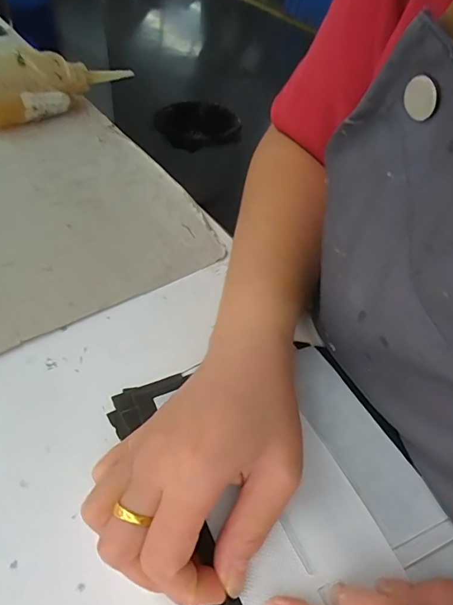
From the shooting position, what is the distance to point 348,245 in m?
0.205

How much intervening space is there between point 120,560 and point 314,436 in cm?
11.1

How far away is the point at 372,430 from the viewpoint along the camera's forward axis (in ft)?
0.812

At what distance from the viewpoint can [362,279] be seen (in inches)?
7.50

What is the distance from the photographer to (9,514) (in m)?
0.217

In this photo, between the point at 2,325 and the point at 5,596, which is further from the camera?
the point at 2,325

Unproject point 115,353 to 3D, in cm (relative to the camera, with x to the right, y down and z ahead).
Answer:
(-6.8, 3.1, 28.2)

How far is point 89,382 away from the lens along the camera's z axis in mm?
267

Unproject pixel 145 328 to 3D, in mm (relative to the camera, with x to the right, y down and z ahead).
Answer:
(-53, 17, 296)

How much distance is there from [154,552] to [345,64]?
0.808 ft

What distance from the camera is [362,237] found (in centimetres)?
19.5

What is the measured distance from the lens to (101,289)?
317mm

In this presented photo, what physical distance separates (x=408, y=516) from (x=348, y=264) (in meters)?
0.123

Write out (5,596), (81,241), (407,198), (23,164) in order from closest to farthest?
(407,198)
(5,596)
(81,241)
(23,164)

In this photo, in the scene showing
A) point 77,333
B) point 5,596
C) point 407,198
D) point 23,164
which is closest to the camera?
point 407,198

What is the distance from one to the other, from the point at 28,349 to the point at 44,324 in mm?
21

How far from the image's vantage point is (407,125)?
173 millimetres

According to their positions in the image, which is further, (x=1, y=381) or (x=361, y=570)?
(x=1, y=381)

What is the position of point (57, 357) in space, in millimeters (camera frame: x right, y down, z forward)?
(-103, 33, 278)

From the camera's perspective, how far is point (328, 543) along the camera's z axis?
0.207m

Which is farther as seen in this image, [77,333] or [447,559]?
[77,333]

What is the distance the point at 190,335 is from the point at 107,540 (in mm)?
135

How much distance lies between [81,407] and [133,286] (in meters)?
0.097
